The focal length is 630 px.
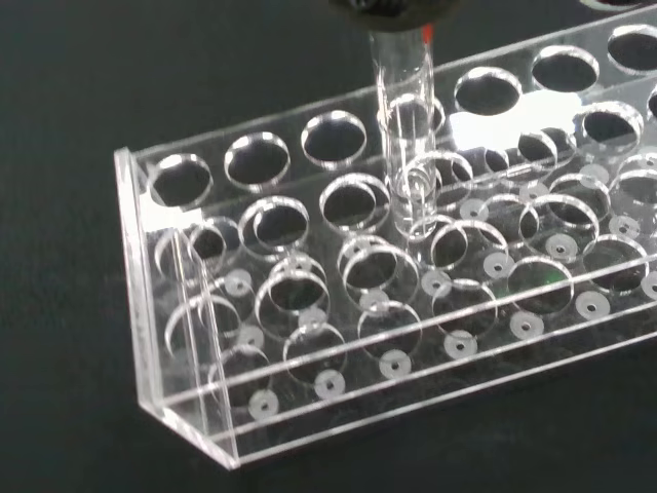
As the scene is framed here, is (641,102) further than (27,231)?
No

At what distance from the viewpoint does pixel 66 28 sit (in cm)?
34.5

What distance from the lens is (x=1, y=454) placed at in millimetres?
228

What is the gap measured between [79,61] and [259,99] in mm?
105

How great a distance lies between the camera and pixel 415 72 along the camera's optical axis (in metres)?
0.162

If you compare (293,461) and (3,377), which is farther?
(3,377)

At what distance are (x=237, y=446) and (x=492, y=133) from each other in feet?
0.431

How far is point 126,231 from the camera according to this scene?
17.7cm

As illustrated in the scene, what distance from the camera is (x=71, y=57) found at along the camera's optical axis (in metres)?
0.332

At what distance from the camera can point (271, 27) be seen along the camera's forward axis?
0.324 meters

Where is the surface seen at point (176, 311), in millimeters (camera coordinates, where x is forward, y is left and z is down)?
(178, 44, 18)

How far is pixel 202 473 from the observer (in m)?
0.214

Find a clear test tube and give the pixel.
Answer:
(402, 123)

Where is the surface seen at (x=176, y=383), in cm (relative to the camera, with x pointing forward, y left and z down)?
(16.3, 4.0, 3.5)

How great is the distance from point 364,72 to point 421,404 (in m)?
0.162

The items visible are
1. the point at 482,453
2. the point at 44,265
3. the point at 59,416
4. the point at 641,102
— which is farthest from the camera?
the point at 44,265

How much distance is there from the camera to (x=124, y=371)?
237 mm

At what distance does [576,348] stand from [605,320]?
14 millimetres
